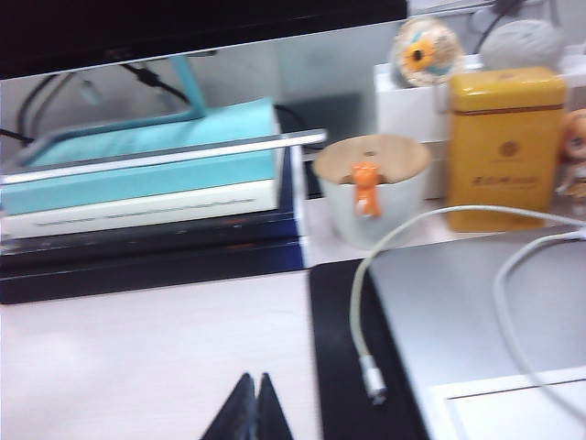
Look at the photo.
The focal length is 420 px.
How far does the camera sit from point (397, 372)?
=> 0.263 m
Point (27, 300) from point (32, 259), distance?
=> 0.040 m
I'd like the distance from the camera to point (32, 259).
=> 0.376 m
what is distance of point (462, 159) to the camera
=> 0.358 m
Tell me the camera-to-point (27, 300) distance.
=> 0.384 m
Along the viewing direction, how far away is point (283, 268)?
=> 0.372 m
